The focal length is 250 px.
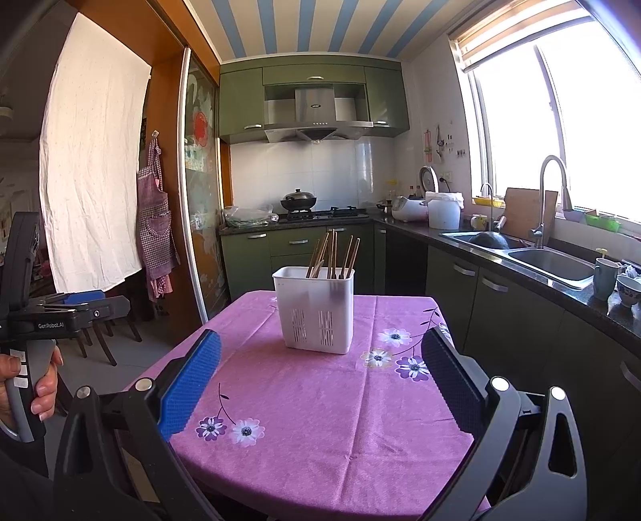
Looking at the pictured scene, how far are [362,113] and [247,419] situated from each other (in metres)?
2.497

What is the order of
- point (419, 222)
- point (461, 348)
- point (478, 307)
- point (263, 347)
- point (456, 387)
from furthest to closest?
point (419, 222) → point (461, 348) → point (478, 307) → point (263, 347) → point (456, 387)

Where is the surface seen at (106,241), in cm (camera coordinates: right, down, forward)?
(-105.1, -11.3, 88.5)

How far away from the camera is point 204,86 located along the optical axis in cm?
146.2

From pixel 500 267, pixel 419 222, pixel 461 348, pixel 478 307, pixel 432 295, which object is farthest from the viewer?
pixel 419 222

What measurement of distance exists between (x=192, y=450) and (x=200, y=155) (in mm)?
1839

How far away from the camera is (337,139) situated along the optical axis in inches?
91.36

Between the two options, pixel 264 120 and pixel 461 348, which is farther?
pixel 264 120

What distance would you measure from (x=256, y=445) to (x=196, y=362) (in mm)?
264

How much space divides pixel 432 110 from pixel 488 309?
5.819 feet

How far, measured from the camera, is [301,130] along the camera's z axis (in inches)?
76.28

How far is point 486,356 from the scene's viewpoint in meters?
0.713

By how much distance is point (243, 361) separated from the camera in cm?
44.6

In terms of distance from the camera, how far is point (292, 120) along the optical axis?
2.191 meters

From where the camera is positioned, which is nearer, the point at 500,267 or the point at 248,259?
the point at 500,267

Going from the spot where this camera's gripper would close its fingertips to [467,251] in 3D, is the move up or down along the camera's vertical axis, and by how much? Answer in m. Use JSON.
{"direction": "up", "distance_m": 0.088}

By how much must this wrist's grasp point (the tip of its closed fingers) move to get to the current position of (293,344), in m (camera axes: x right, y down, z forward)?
(-0.052, 0.126, 0.353)

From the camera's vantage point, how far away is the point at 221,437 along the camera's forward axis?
265mm

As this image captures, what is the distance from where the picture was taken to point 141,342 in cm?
166.5

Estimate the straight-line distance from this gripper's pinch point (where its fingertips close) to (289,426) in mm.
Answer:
256

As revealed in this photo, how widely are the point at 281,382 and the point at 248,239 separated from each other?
1.690 metres

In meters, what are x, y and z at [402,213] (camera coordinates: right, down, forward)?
(0.586, -0.358, 1.619)

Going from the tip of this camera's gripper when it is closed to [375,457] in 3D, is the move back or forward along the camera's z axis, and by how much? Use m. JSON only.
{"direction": "forward", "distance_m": 0.102}

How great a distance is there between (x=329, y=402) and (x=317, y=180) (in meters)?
2.328

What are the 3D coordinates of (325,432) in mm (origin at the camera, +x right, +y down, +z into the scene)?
(9, 229, 282)

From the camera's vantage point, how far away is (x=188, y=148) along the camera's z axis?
134.8 centimetres

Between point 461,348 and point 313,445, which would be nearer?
point 313,445
